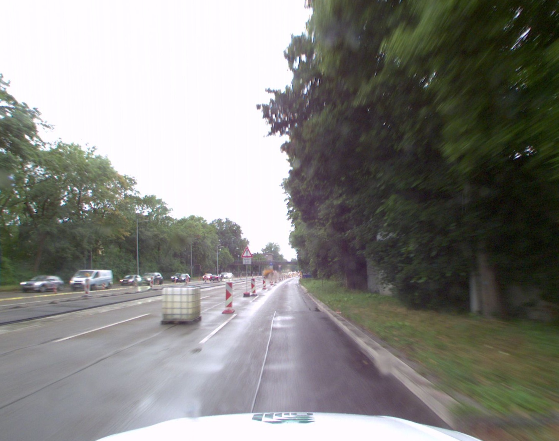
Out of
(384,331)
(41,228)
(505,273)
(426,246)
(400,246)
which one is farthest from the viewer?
(41,228)

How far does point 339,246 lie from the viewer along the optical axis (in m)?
24.3

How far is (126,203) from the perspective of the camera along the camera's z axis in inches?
2120

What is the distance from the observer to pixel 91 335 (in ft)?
31.0

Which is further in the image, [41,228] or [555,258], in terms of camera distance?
[41,228]

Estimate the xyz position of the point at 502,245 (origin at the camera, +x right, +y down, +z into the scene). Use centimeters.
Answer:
(563, 67, 949)

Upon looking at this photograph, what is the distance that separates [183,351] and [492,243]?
789 cm

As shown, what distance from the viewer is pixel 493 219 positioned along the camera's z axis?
30.4 ft

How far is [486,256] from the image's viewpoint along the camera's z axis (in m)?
9.48

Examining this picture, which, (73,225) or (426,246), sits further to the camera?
(73,225)

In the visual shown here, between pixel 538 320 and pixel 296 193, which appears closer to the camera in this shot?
pixel 538 320

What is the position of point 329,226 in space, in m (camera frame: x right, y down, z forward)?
(2.79, 0.43, 21.14)

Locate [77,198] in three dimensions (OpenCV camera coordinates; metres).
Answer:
(-25.64, -2.48, 47.91)

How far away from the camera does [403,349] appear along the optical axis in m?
6.56

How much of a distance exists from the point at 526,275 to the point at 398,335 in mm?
4374

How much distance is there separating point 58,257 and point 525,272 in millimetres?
43723

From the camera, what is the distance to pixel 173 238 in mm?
73299

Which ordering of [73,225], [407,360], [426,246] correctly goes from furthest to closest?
[73,225] → [426,246] → [407,360]

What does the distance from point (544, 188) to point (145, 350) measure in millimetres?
9217

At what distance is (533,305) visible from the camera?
9.37m

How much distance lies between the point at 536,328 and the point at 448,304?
3.50 m

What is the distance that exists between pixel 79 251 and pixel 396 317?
40.6 metres

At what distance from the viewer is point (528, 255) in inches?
377
